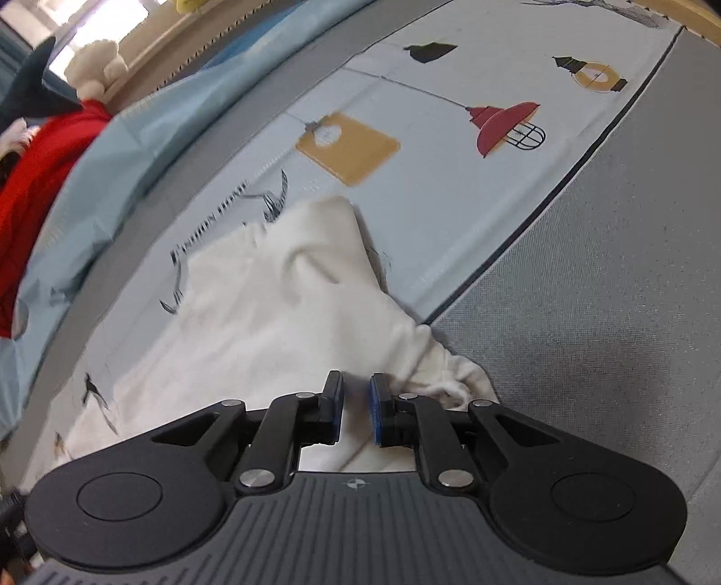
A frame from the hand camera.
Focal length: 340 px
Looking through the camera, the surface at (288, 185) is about 29.9 cm away.
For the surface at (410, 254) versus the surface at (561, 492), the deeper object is the surface at (410, 254).
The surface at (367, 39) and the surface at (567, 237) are 39.7 cm apart.
